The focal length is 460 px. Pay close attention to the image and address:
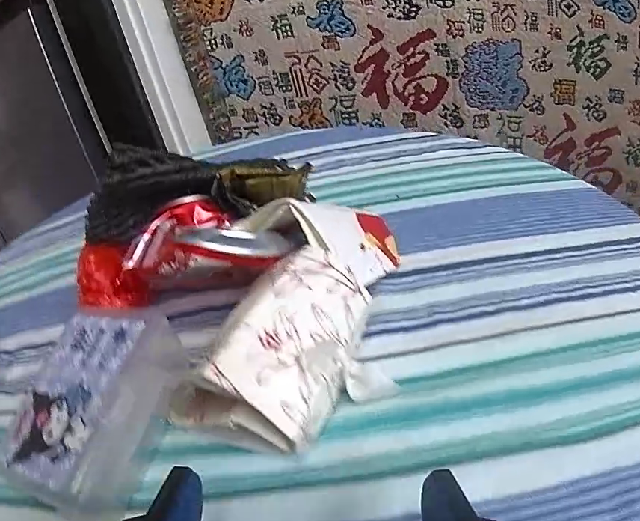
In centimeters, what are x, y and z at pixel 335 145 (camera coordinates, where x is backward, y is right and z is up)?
(-42.4, 1.4, 10.9)

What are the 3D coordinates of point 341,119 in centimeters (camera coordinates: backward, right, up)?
(-62.5, 3.0, 20.0)

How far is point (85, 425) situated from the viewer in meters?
0.145

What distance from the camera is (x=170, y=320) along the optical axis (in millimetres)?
245

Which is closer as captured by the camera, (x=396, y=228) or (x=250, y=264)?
(x=250, y=264)

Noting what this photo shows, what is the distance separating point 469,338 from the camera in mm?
194

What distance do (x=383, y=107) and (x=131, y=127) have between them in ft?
1.207

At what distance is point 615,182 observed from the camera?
1.809 ft

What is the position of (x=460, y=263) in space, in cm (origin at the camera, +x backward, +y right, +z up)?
(-24.1, 7.6, 0.0)

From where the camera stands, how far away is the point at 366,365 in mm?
175

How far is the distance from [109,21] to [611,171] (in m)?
0.718

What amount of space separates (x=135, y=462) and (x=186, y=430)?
0.094 ft

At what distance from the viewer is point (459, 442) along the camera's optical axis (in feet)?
0.498

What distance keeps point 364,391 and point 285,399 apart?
3.7cm

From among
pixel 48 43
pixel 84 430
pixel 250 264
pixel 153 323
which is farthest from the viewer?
pixel 48 43

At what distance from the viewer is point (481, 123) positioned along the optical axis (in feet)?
1.869

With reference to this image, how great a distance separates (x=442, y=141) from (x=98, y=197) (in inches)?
11.46

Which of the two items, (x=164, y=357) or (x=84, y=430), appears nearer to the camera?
(x=84, y=430)

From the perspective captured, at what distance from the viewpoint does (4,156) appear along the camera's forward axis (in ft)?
2.460

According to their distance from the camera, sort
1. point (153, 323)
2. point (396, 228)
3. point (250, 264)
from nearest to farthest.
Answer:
point (153, 323) < point (250, 264) < point (396, 228)

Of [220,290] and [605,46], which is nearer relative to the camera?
[220,290]

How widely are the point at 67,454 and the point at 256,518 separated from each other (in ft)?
0.242
